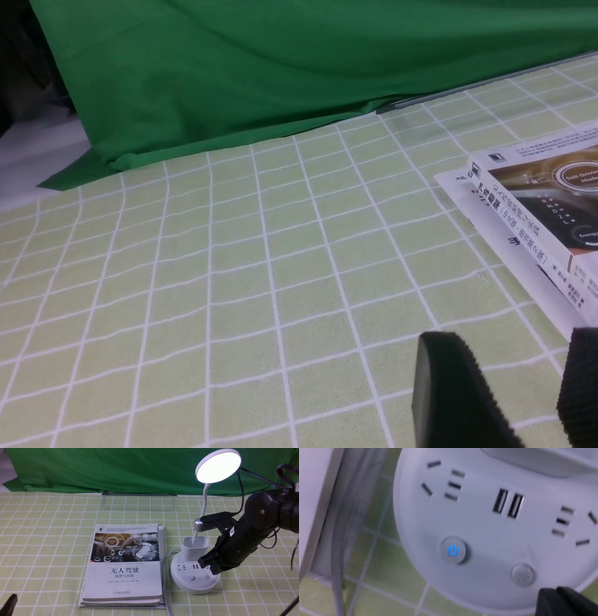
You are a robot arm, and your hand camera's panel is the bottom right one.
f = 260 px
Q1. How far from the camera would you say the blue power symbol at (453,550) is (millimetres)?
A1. 147 mm.

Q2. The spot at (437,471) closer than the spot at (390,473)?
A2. Yes.

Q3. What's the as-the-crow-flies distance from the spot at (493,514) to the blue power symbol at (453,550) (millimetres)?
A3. 30 mm.

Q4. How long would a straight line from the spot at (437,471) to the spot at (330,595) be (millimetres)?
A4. 129 mm.

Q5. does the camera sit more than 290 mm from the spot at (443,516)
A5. No.

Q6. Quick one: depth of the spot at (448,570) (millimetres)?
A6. 152 mm.

